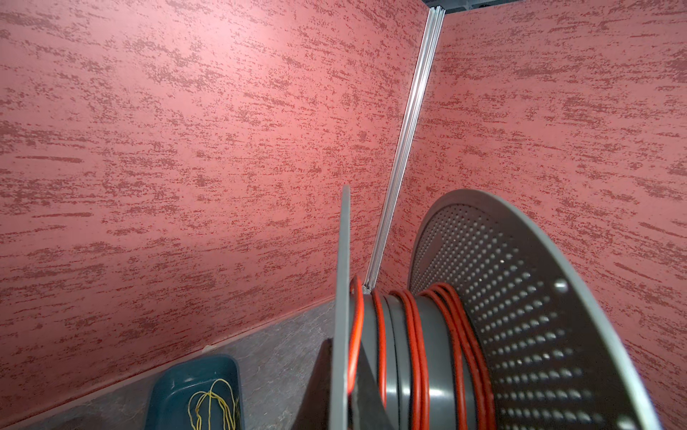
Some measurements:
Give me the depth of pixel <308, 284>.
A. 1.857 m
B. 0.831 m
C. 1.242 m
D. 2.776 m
B
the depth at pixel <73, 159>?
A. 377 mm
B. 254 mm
A
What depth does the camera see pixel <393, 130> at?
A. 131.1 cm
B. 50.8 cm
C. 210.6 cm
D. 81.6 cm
D
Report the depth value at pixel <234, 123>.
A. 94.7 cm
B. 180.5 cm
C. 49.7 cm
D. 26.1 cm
C
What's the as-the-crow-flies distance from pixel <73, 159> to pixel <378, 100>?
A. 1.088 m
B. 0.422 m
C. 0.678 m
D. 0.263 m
C
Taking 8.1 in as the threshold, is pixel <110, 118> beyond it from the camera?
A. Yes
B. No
A
